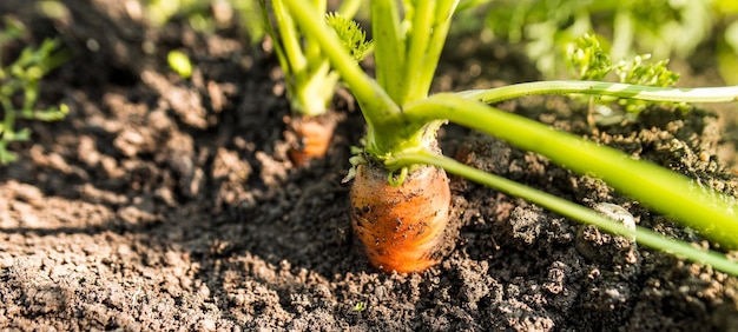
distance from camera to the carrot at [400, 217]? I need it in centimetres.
Roughly 29.1 cm.
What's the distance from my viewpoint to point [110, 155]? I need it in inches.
14.9 in from the camera.
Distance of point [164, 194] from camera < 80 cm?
Yep.
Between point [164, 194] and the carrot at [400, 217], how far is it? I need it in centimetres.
~11.6 cm
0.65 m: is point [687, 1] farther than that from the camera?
Nope.
